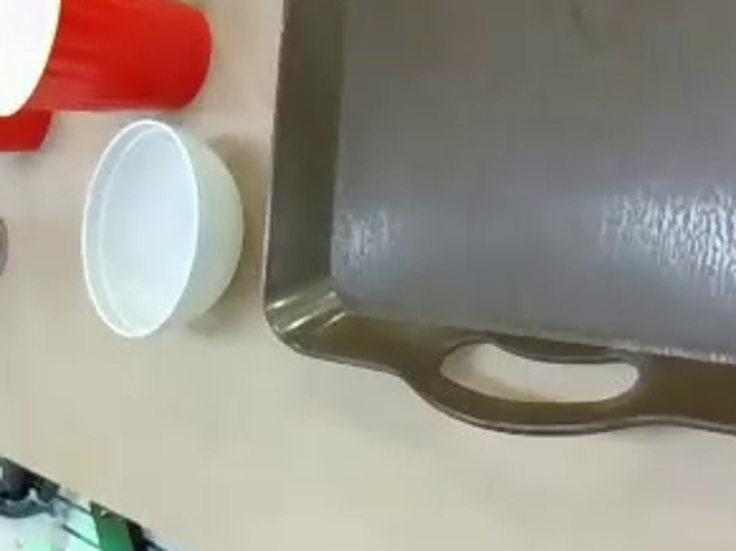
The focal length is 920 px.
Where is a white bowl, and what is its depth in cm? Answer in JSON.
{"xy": [163, 218], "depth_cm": 48.8}
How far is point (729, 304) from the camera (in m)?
0.287
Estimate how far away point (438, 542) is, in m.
0.385
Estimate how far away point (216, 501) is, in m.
0.498
